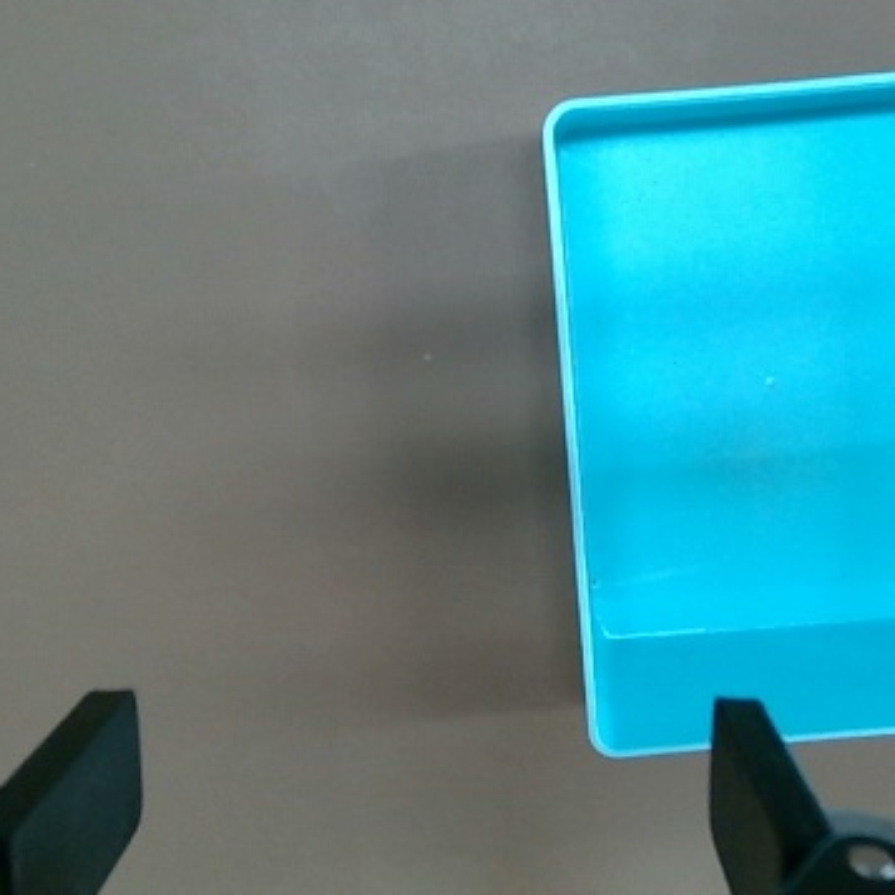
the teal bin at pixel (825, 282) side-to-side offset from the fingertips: Right by 19.3 cm.
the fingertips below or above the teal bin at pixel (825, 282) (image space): Below.
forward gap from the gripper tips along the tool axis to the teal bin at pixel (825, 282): 37.7 cm.
